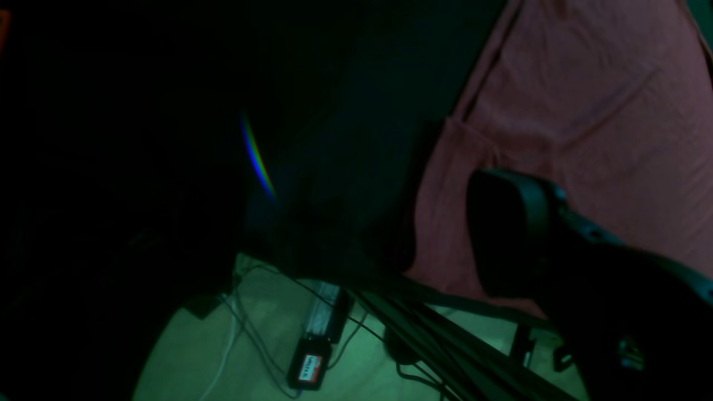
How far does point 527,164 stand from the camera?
0.713ft

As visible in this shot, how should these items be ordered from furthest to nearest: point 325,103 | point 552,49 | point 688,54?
point 688,54 > point 552,49 > point 325,103

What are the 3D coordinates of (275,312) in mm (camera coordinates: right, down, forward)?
(-259, 325, 903)

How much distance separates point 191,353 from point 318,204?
904mm

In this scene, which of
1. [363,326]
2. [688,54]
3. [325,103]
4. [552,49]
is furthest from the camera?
[363,326]

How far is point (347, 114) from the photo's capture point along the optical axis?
163 mm

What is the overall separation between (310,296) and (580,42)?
87.4cm

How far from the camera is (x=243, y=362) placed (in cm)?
87.9

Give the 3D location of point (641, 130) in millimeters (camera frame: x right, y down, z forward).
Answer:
(264, -69, 282)

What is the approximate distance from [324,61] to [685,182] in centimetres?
40.5

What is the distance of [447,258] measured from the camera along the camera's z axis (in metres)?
0.19

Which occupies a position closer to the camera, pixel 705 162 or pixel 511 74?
pixel 511 74

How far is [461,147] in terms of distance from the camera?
0.19 m

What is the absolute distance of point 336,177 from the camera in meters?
0.16

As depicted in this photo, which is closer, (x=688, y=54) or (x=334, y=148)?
(x=334, y=148)

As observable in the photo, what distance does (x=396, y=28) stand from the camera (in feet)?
0.56

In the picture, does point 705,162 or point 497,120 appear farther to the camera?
point 705,162

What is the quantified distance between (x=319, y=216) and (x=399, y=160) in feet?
0.19

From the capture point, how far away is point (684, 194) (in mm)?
319

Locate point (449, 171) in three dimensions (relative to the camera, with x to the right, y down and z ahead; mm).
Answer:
(53, -20, 186)

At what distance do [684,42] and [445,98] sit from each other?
1.153ft

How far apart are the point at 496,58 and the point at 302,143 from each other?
0.15m

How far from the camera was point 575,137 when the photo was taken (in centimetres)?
24.1
